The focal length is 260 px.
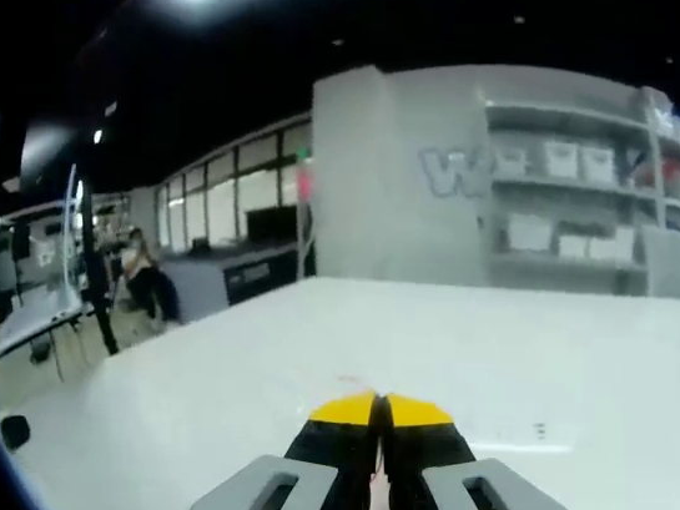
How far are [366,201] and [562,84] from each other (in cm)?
240.4

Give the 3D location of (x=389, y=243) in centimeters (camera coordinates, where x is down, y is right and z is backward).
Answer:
(-10.7, 46.9, -245.6)

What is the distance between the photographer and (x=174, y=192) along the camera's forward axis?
462.5 centimetres

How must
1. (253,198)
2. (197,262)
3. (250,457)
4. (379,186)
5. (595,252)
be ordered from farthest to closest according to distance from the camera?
(253,198) → (379,186) → (197,262) → (595,252) → (250,457)

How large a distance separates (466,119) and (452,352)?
2396mm

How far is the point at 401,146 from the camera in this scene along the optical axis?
7.644ft

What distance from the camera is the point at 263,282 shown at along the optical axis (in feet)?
7.427

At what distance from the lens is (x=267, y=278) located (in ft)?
7.564

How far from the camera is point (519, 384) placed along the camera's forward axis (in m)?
0.266

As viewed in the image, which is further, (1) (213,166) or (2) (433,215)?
(1) (213,166)

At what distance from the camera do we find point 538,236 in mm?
1624

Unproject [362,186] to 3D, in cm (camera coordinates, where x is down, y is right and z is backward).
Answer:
(-65.8, 20.5, -246.5)

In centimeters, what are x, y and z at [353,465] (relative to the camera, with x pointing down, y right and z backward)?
(5.7, 0.2, -5.5)

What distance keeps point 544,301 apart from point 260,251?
213.8 cm

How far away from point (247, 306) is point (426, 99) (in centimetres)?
245.7

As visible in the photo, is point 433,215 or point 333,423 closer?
point 333,423

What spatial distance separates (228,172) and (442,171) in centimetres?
329.2

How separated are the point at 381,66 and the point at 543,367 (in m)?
2.875

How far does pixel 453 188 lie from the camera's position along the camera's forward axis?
220.5cm

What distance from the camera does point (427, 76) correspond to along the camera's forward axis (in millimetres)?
2105

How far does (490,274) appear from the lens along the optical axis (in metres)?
1.953

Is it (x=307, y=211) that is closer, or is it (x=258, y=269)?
(x=258, y=269)

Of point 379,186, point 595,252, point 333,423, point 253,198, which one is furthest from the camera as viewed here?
point 253,198
